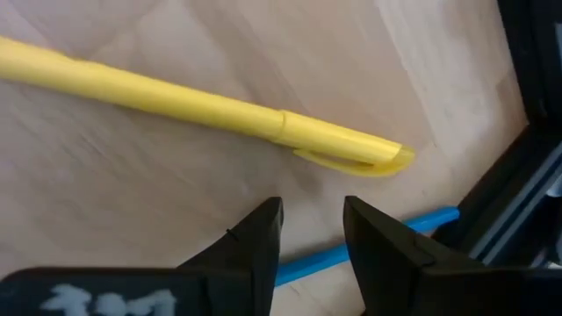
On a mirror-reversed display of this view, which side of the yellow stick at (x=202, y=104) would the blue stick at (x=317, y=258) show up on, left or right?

Left

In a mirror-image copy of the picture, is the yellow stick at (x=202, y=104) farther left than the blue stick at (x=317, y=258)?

No

